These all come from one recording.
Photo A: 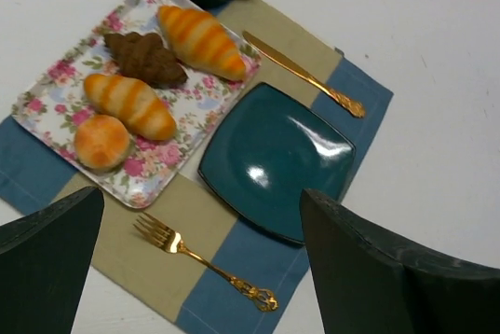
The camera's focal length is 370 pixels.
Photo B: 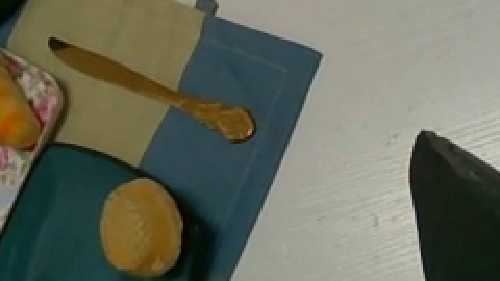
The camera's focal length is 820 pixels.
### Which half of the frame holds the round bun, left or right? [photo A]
Left

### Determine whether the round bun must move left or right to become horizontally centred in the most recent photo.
Right

